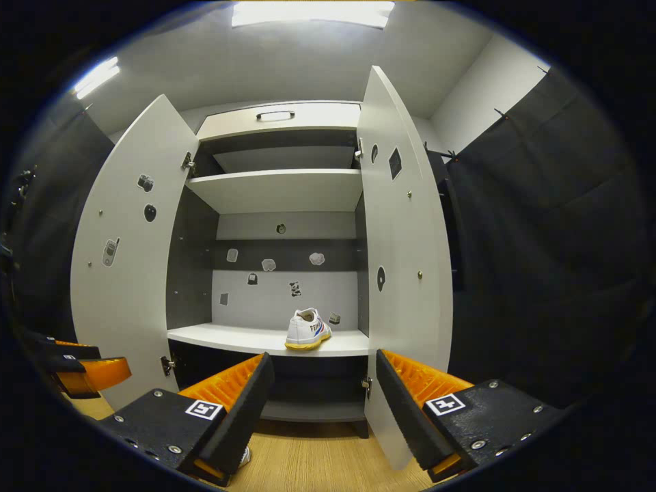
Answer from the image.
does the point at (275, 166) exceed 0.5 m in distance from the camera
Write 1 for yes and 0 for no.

1

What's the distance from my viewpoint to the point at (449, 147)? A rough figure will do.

1.51 m

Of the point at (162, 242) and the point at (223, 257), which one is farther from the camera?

The point at (223, 257)

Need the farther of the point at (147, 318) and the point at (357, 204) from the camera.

The point at (357, 204)

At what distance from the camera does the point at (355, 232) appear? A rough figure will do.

0.72 m

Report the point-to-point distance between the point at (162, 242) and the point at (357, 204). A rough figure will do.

0.57 m

